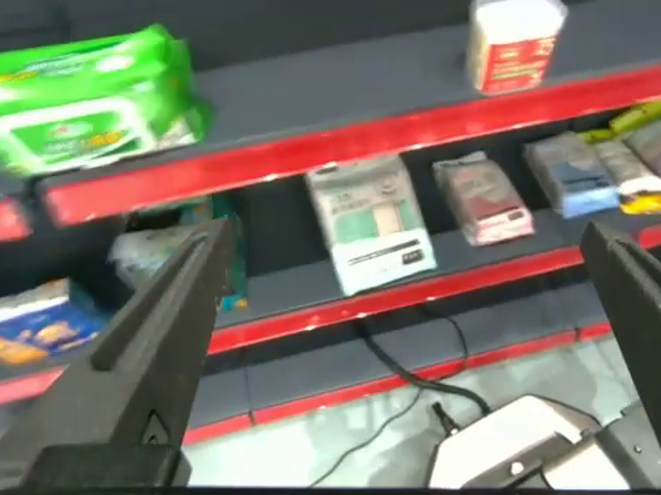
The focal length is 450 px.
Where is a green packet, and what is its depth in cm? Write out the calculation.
Location: (84, 103)
Edges: (59, 45), (80, 167)
Apparent size = √((80 − 59)² + (167 − 45)²) = 124 px
Physical size ≈ 10.5 cm
Distance from the camera = focal length × physical size / apparent size = 450 × 10.5 / 124 = 38.1 cm
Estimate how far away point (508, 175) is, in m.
0.94
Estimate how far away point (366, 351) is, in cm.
110.2
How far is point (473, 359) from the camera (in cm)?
114.6
